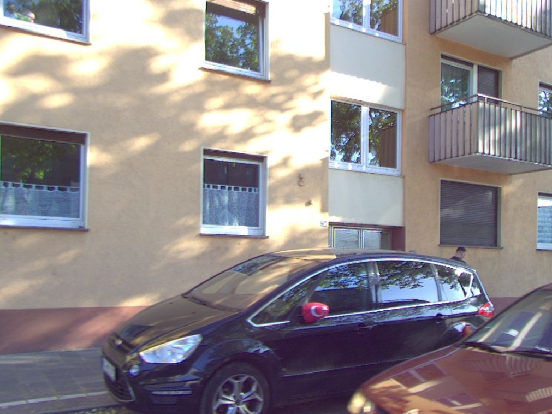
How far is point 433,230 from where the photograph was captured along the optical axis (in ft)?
39.9

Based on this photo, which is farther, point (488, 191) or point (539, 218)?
point (539, 218)

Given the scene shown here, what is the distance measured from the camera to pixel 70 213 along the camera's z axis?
8.43 m

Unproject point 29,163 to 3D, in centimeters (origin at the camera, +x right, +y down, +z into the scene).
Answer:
(-548, -91, 1208)

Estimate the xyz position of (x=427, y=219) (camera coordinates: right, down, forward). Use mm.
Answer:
(3408, 280, 12084)

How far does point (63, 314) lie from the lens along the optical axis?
807 centimetres

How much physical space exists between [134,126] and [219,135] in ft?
4.98

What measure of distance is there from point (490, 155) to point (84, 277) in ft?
28.3

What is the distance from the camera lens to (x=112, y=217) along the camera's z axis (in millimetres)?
8536

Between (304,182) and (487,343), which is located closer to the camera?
(487,343)

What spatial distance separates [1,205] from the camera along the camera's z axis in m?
8.02

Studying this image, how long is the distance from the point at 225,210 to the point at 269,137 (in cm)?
154

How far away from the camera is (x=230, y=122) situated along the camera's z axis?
9749mm

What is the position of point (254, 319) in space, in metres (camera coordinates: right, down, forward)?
(-0.19, 0.96, 4.74)

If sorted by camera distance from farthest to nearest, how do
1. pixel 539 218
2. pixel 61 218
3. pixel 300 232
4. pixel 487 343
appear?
pixel 539 218 → pixel 300 232 → pixel 61 218 → pixel 487 343

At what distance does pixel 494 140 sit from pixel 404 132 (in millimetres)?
1839

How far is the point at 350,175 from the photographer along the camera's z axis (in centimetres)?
1116

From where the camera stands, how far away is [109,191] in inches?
339

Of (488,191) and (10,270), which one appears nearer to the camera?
(10,270)

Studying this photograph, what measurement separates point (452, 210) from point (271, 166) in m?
5.01

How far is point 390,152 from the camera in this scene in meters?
12.2

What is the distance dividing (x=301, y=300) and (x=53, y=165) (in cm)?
952

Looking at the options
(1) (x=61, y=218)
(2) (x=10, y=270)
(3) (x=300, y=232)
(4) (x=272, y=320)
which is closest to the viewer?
(4) (x=272, y=320)
